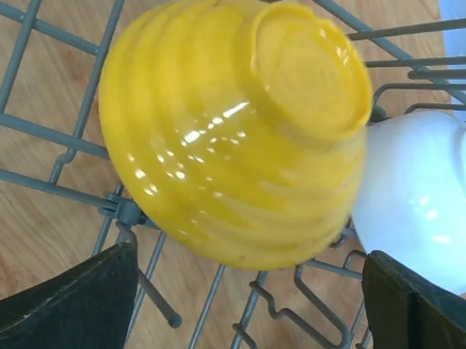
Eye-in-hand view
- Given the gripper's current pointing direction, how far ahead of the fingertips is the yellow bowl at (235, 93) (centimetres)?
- 1.4 cm
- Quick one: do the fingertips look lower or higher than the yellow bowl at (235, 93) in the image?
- lower
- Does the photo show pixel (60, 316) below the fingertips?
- yes
